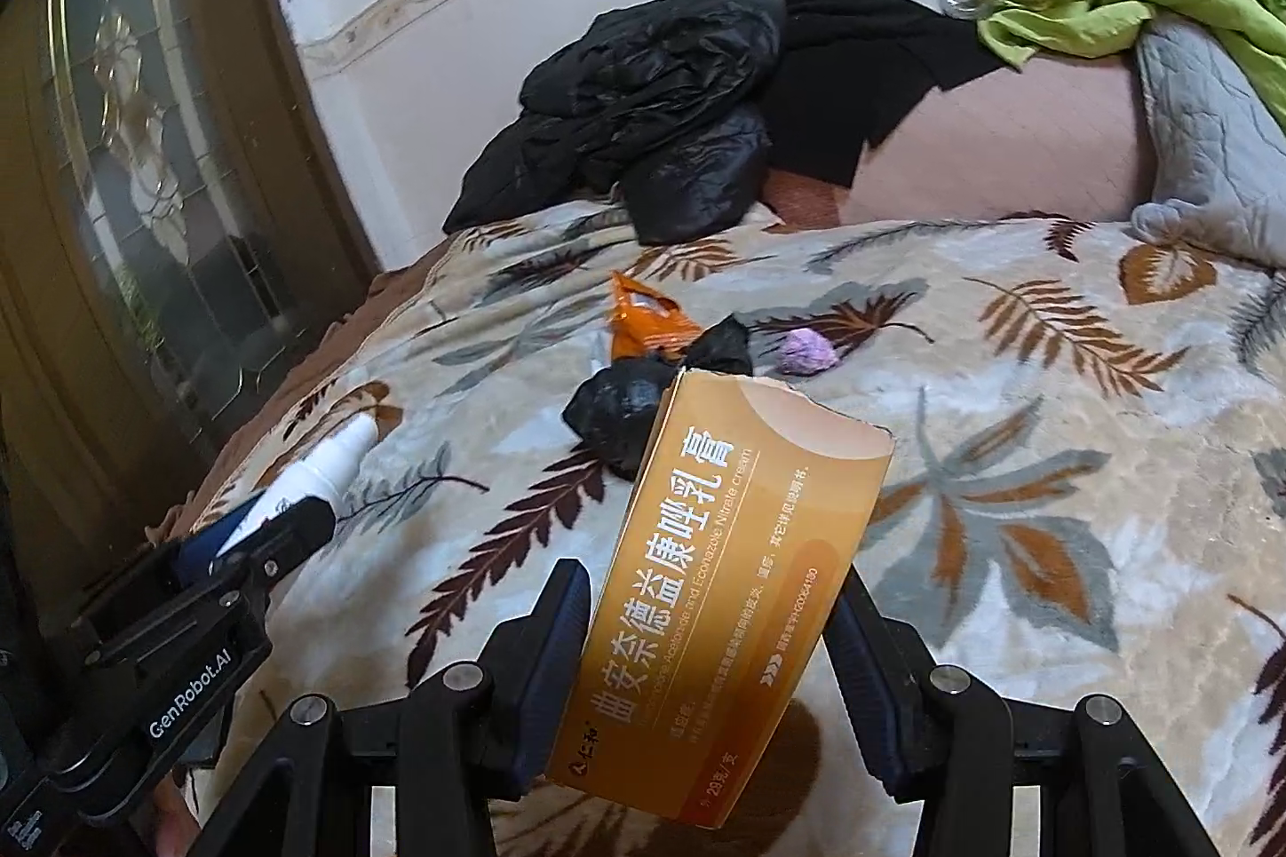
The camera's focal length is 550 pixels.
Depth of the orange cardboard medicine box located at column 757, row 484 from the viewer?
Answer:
10.6 centimetres
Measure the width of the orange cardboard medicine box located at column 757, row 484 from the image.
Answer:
4.5 centimetres
